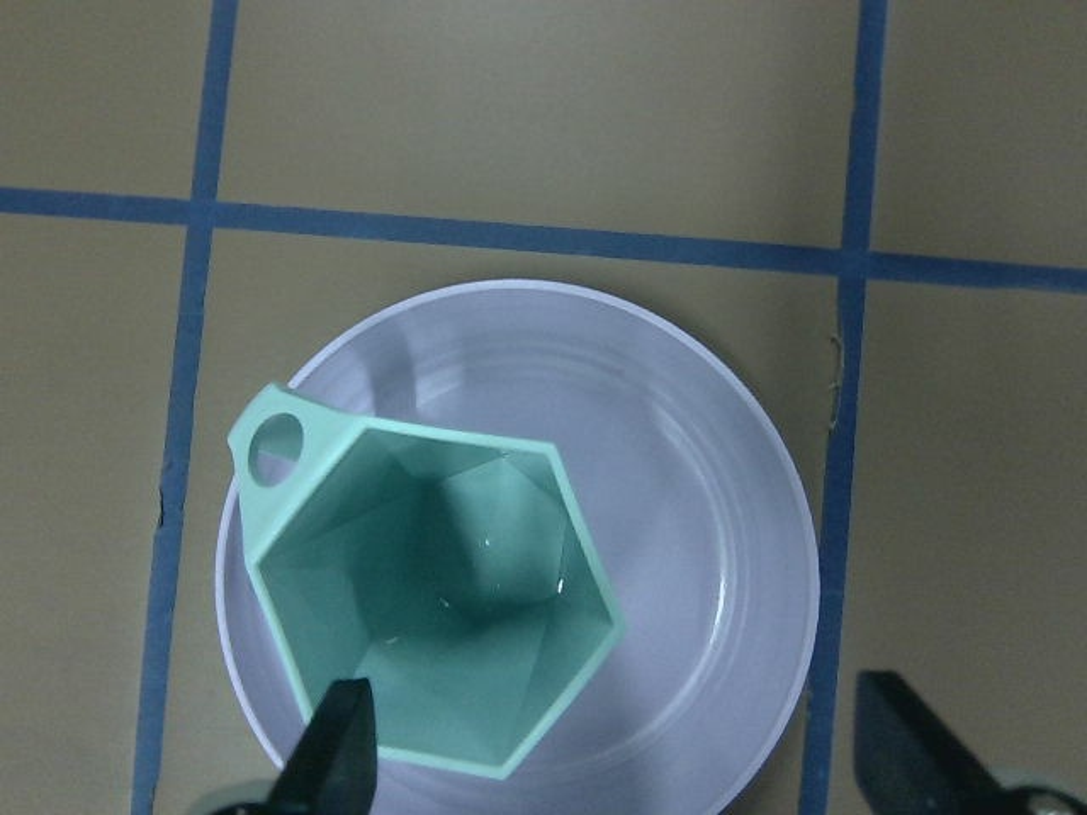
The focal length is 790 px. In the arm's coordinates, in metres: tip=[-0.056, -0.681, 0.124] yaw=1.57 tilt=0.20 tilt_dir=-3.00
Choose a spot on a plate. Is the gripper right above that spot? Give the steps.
Plate: pixel (681, 471)
Going straight down, the gripper lands at: (606, 673)
Error right in the image ~ 0.031 m
Error up in the image ~ 0.046 m
Image right, in the arm's axes = (cos(yaw), sin(yaw)) = (cos(1.57), sin(1.57)) = (0.001, 1.000)
Image up, in the arm's axes = (-sin(yaw), cos(yaw)) = (-1.000, 0.001)
Move = error right * image right + error up * image up = 0.031 * (0.001, 1.000) + 0.046 * (-1.000, 0.001) = (-0.046, 0.031) m
Target = tip + move = (-0.056, -0.681) + (-0.046, 0.031) = (-0.102, -0.650) m
Length of the move = sqrt((-0.046)**2 + 0.031**2) = 0.055 m
Lined up (within 0.02 m)? 0.055 >= 0.02, so no
